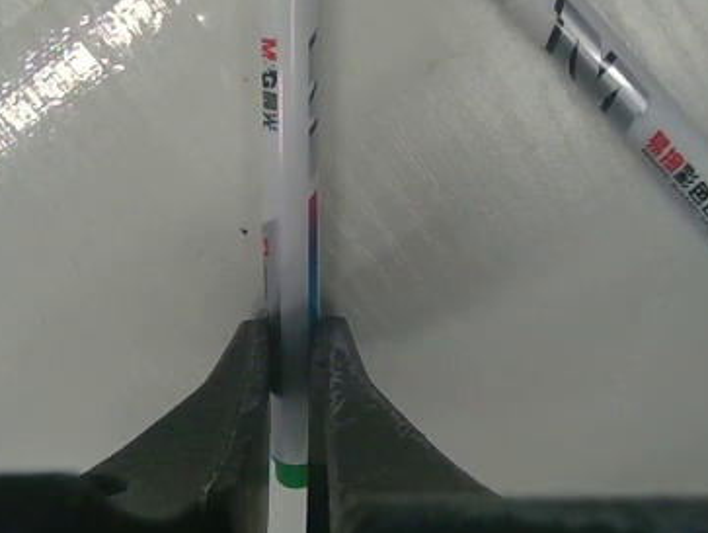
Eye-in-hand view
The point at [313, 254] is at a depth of 13.7cm.
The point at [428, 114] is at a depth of 13.1cm.
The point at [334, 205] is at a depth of 13.8cm.
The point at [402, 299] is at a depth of 14.8cm.
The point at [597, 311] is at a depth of 15.2cm.
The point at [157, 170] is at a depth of 13.3cm.
